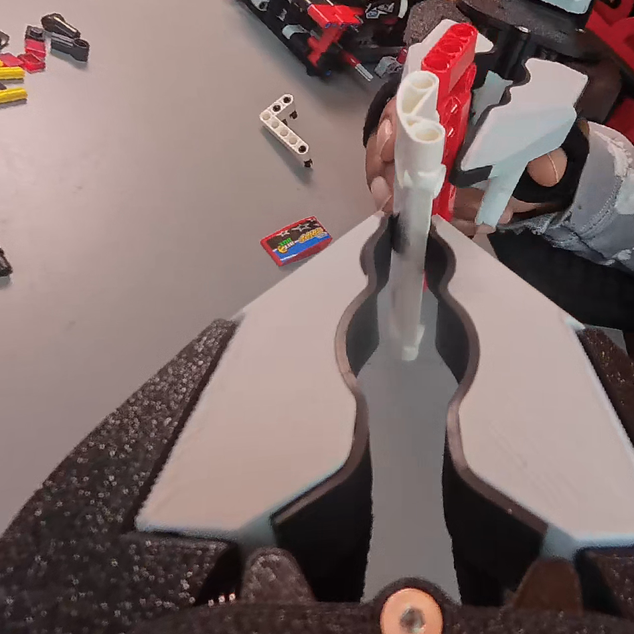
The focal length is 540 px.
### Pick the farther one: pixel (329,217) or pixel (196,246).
pixel (329,217)

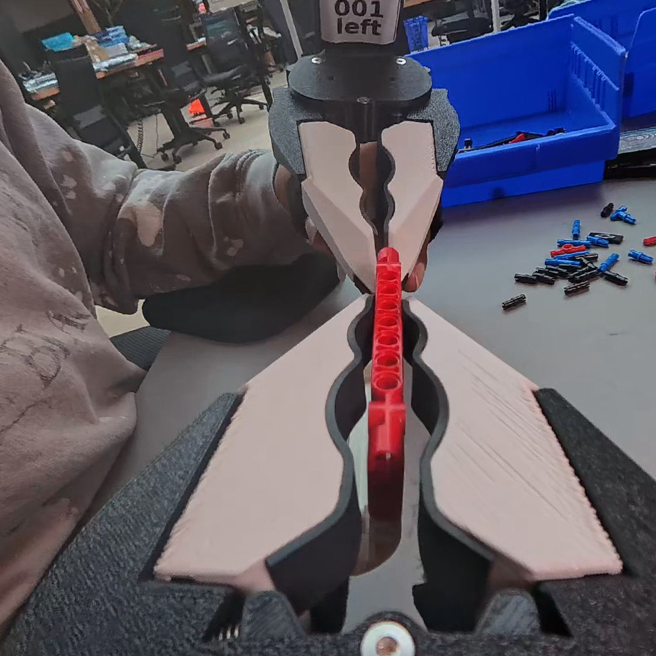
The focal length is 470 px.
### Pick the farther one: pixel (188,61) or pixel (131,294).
pixel (188,61)

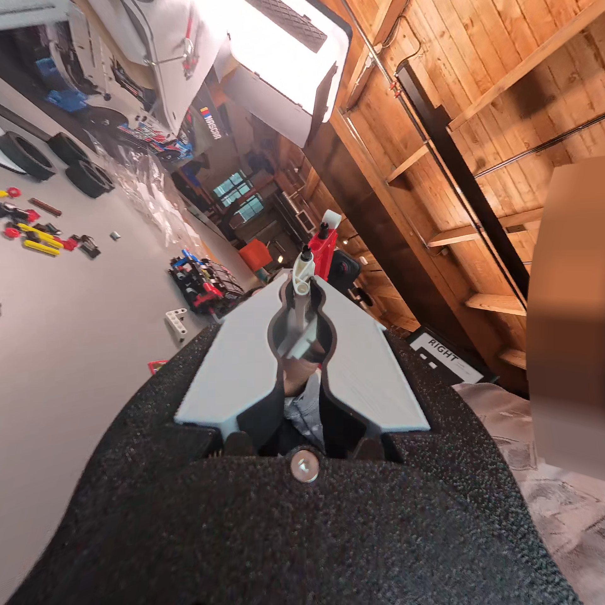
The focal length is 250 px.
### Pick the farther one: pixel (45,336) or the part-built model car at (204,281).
the part-built model car at (204,281)

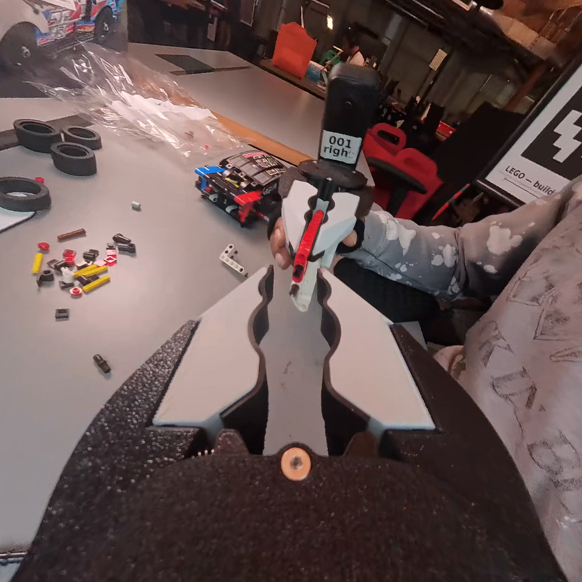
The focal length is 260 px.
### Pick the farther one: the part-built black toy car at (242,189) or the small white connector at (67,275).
the part-built black toy car

